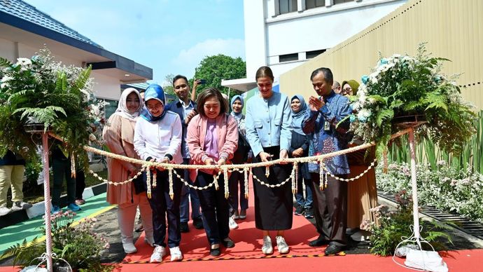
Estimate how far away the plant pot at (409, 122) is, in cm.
325.4
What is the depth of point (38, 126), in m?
3.109
